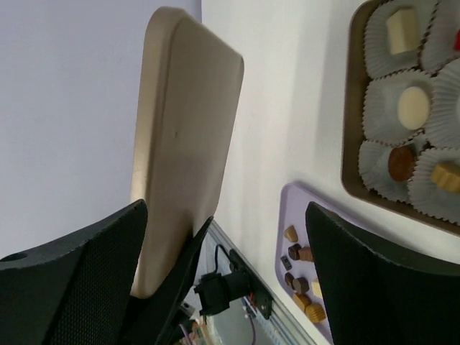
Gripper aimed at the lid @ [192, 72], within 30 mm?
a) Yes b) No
b

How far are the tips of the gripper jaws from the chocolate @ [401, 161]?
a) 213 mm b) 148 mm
a

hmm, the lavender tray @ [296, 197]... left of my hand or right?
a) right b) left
a

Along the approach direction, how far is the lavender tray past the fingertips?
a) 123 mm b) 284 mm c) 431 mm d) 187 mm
d

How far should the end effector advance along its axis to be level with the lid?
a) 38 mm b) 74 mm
b

